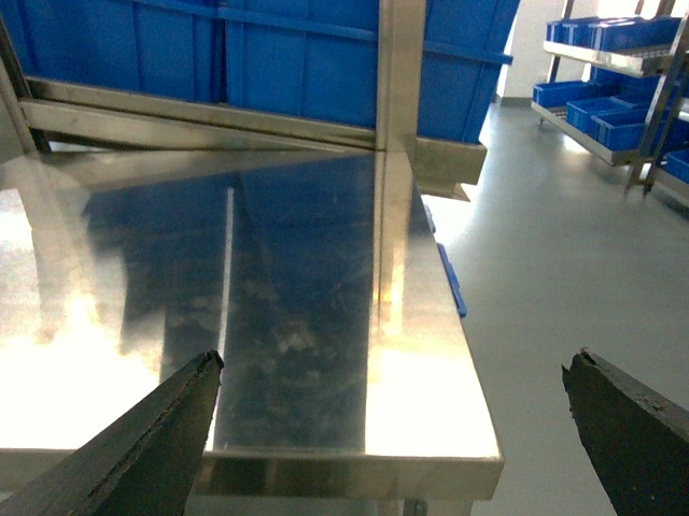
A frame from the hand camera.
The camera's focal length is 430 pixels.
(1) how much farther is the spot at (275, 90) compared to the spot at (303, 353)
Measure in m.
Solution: approximately 0.450 m
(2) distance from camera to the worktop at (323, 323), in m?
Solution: approximately 0.318 m
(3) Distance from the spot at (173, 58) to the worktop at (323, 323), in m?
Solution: approximately 0.676 m
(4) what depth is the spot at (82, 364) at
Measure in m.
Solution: approximately 0.277 m
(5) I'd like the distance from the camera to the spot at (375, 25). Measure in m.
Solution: approximately 0.678 m
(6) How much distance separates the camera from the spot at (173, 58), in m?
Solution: approximately 0.762 m
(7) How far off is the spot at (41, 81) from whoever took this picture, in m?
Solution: approximately 0.712 m
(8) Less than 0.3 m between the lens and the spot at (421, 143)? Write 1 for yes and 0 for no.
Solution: 0
